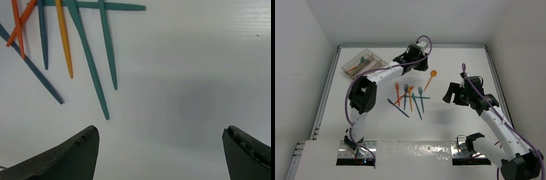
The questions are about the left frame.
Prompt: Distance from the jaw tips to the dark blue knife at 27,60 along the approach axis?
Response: Approx. 20.4 centimeters

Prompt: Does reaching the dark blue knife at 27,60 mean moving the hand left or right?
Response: Left

